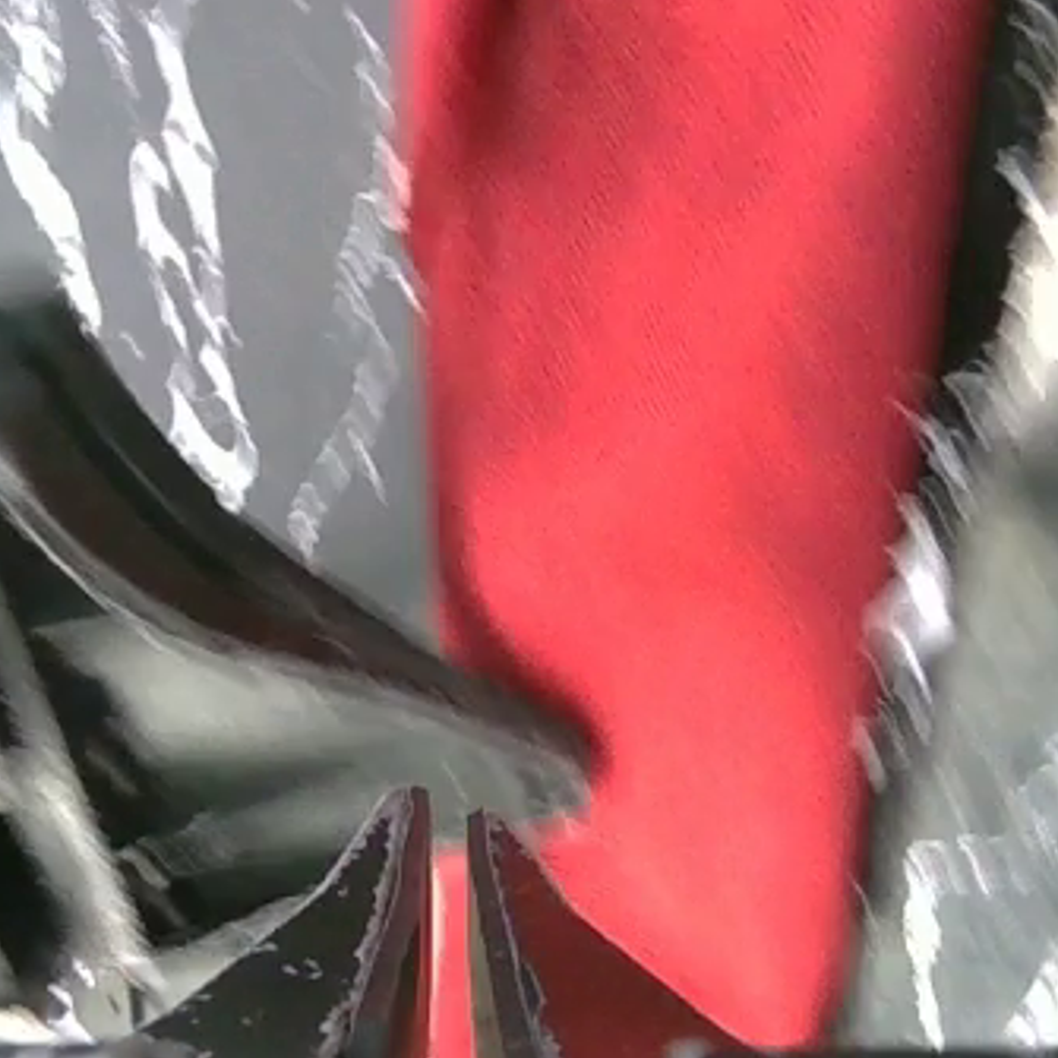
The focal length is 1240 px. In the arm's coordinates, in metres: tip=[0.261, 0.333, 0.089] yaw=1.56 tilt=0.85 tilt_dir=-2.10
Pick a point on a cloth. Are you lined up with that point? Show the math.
Cloth: at (696, 102)
Where the gripper would land if lowered straight down: (762, 633)
Gap right in the picture ~ -0.017 m
Gap up in the picture ~ 0.076 m
Picture right, in the arm's axes = (cos(yaw), sin(yaw)) = (cos(1.56), sin(1.56)) = (0.011, 1.000)
Picture up, in the arm's axes = (-sin(yaw), cos(yaw)) = (-1.000, 0.011)
Move = gap right * picture right + gap up * picture up = -0.017 * (0.011, 1.000) + 0.076 * (-1.000, 0.011) = (-0.076, -0.016) m
Goal = tip + move = (0.261, 0.333) + (-0.076, -0.016) = (0.185, 0.317) m
Length of the move = sqrt((-0.076)**2 + (-0.016)**2) = 0.078 m
Lined up (within 0.02 m)? 0.078 >= 0.02, so no
